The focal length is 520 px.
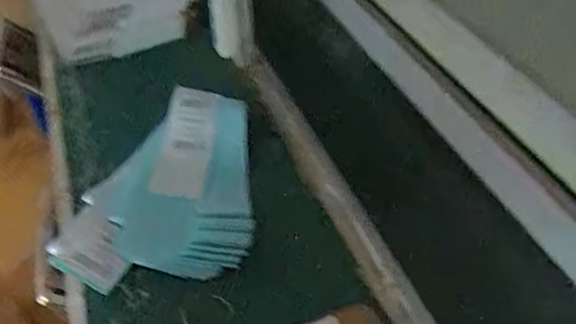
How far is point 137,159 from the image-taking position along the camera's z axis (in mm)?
835

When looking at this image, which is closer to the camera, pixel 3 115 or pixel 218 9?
pixel 218 9

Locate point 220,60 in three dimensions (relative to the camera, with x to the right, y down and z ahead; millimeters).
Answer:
(-129, -196, 1002)

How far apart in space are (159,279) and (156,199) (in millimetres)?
140

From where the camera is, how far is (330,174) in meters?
0.850

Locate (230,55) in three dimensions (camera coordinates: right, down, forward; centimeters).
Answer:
(-10.7, -19.9, 97.2)

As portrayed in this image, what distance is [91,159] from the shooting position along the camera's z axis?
0.868 m

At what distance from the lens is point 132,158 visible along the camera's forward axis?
0.835 metres

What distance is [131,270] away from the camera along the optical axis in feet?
2.276

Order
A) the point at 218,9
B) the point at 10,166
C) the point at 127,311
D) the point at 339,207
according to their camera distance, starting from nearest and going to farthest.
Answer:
the point at 127,311 < the point at 339,207 < the point at 218,9 < the point at 10,166

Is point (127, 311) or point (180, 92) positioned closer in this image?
point (127, 311)

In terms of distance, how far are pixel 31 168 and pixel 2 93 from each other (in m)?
0.266

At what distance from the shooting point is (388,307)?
27.30 inches

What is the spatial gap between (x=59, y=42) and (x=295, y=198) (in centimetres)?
56.3

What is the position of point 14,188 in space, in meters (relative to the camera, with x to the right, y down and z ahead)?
(-0.871, 0.084, 1.666)

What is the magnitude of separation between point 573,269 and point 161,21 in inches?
34.40

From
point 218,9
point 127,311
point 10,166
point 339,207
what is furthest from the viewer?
point 10,166

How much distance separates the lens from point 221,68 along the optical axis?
1.011 m

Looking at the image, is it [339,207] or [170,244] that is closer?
[170,244]

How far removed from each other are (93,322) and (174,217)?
178 mm

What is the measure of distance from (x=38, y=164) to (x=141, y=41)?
778 millimetres

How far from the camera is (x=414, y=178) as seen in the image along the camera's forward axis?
82.2 cm

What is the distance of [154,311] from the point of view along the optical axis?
664mm
